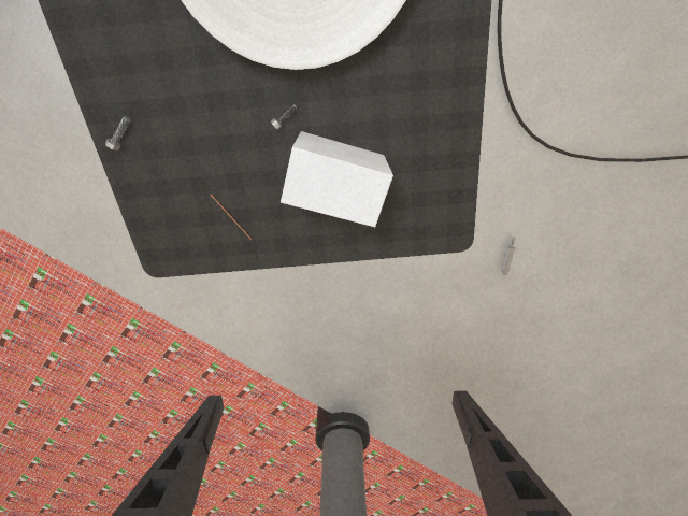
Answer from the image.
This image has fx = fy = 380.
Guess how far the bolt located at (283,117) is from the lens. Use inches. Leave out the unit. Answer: 15.6
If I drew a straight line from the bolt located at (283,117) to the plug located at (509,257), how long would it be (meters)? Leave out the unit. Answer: 0.320
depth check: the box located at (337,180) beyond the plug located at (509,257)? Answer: No
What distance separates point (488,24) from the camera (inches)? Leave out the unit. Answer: 14.4
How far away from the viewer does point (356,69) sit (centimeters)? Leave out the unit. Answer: 38.4
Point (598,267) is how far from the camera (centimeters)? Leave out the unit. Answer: 49.5
